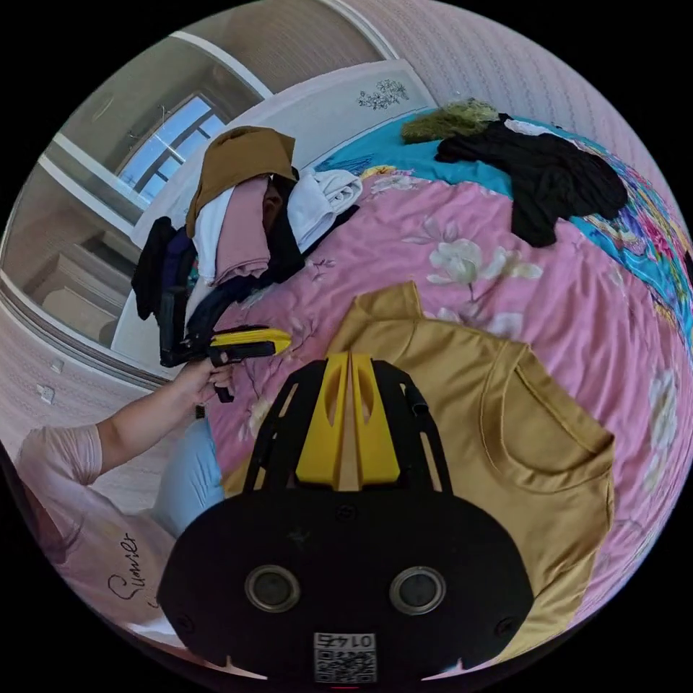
> Okay, how far behind the spot at 480,403 does the spot at 454,323 sit? Answer in a sentence.
The gap is 4.7 cm.
> Find the distance between the spot at 221,405 and the camera. Answer in a sentence.
It's roughly 42.3 cm from the lens.
> How much further away from here is the spot at 200,291 than the spot at 283,430? Answer in a sentence.
My estimate is 47.0 cm.
> Camera-to-spot at 376,317 range? Answer in a sentence.
I'd estimate 29.6 cm.
